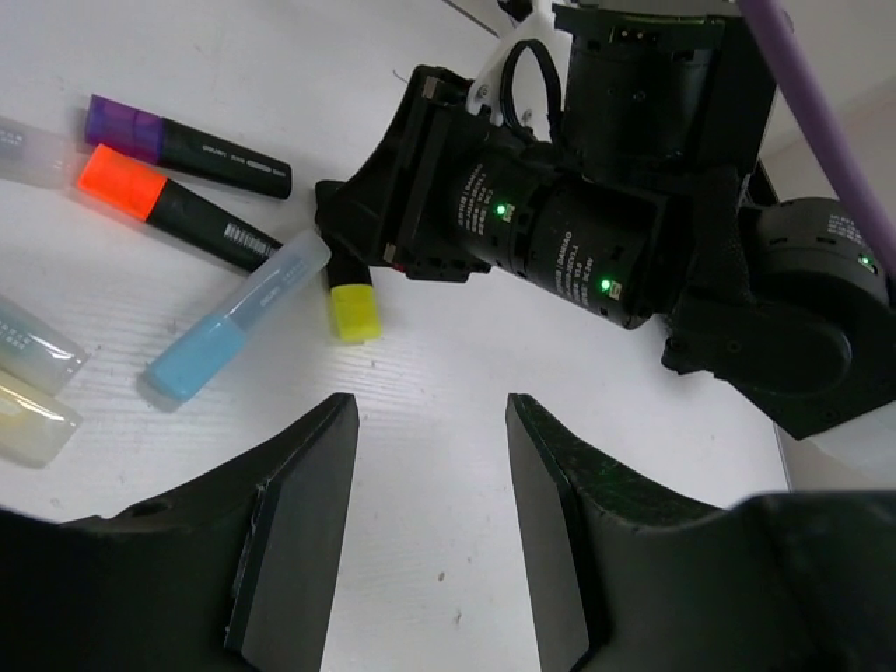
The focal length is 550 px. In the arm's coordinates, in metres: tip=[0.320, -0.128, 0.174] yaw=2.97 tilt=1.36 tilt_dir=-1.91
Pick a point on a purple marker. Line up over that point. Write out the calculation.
Purple marker: pixel (144, 136)
Spot straight below the gripper: (229, 482)
Gap right in the image ~ -0.075 m
Gap up in the image ~ 0.161 m
Image right, in the arm's axes = (cos(yaw), sin(yaw)) = (cos(2.97), sin(2.97)) = (-0.985, 0.171)
Image up, in the arm's axes = (-sin(yaw), cos(yaw)) = (-0.171, -0.985)
Move = gap right * image right + gap up * image up = -0.075 * (-0.985, 0.171) + 0.161 * (-0.171, -0.985) = (0.046, -0.171) m
Goal = tip + move = (0.320, -0.128) + (0.046, -0.171) = (0.366, -0.299) m
Length of the move = sqrt(0.046**2 + (-0.171)**2) = 0.177 m
Lined up before the move (within 0.02 m)? 0.177 >= 0.02, so no
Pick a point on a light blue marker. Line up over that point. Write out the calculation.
Light blue marker: pixel (206, 349)
Spot straight below the gripper: (229, 482)
Gap right in the image ~ -0.026 m
Gap up in the image ~ 0.057 m
Image right, in the arm's axes = (cos(yaw), sin(yaw)) = (cos(2.97), sin(2.97)) = (-0.985, 0.171)
Image up, in the arm's axes = (-sin(yaw), cos(yaw)) = (-0.171, -0.985)
Move = gap right * image right + gap up * image up = -0.026 * (-0.985, 0.171) + 0.057 * (-0.171, -0.985) = (0.016, -0.061) m
Goal = tip + move = (0.320, -0.128) + (0.016, -0.061) = (0.336, -0.189) m
Length of the move = sqrt(0.016**2 + (-0.061)**2) = 0.063 m
Lined up before the move (within 0.02 m)? 0.063 >= 0.02, so no
